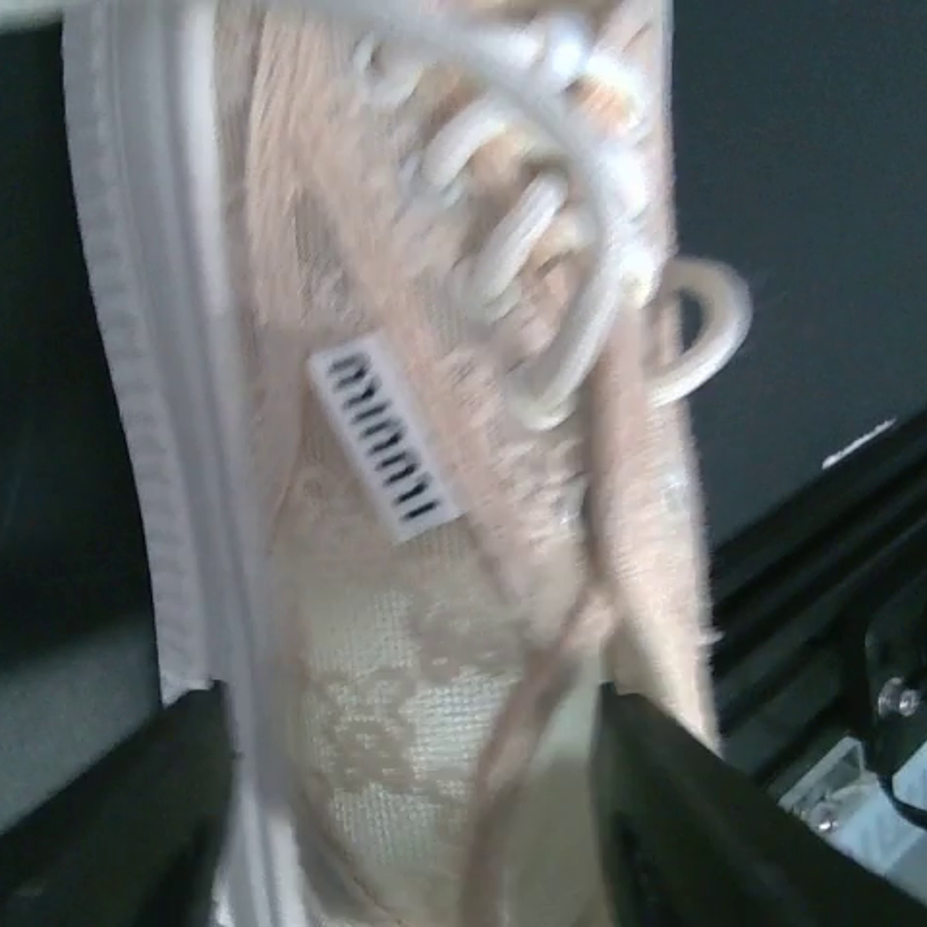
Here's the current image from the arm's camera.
[request] Should I tell a person facing the camera to turn to their left from the small white tag seen at (360, 387) to find the ribbed white sole?
[reply] no
[request] With a dark bar growing down from the image's top, would the ribbed white sole stay uncovered longer than the small white tag seen at (360, 387)?
[reply] no
[request] Taking horizontal pixel position as a number rising toward the right, does the small white tag seen at (360, 387) score higher than the ribbed white sole?
[reply] yes
[request] Taking the top-left corner as the origin, which would have the minimum y pixel coordinate, the small white tag seen at (360, 387) or the ribbed white sole?
[reply] the ribbed white sole
